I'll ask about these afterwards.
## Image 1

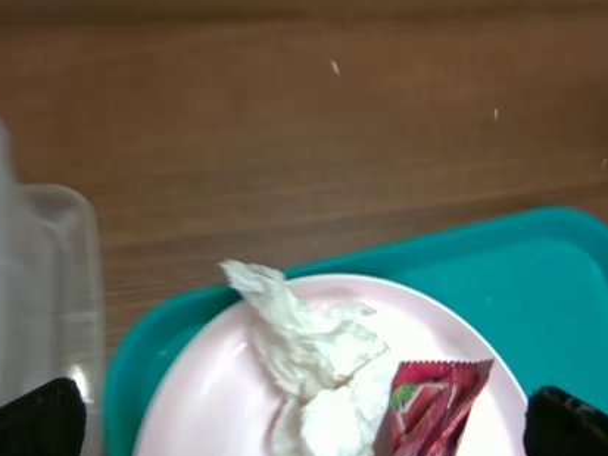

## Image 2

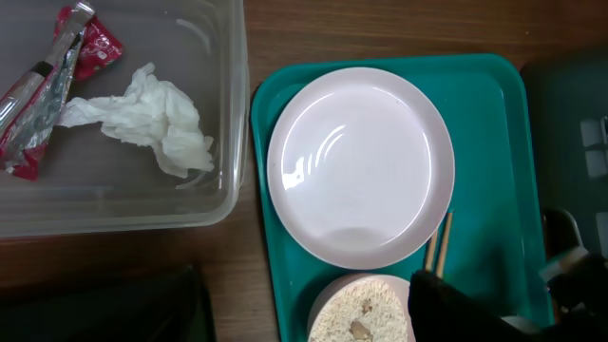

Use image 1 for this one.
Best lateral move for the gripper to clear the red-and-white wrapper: left.
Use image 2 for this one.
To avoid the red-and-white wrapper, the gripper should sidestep right.
